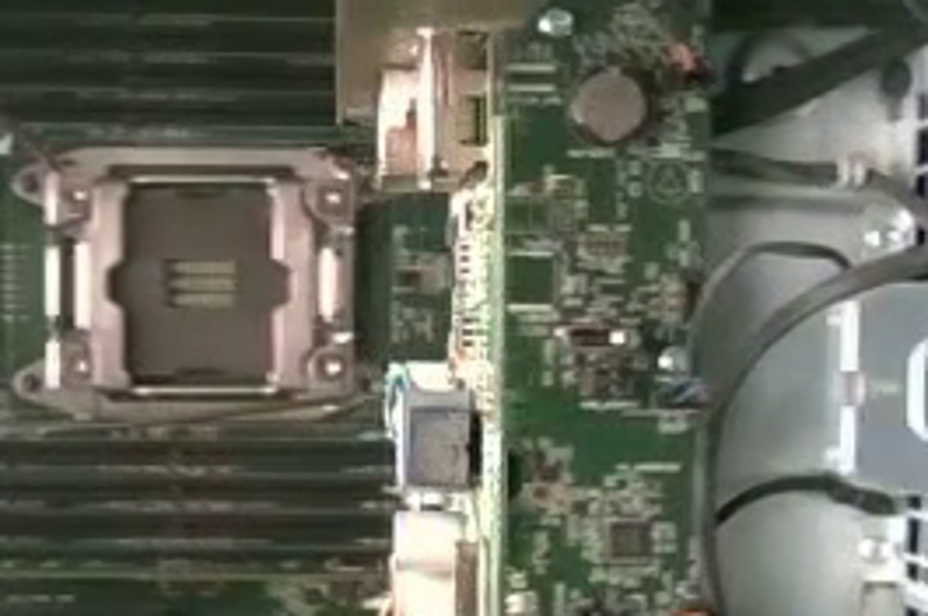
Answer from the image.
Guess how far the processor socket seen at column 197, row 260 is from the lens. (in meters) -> 0.385 m.
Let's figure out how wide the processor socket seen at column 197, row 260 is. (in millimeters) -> 84 mm or so.
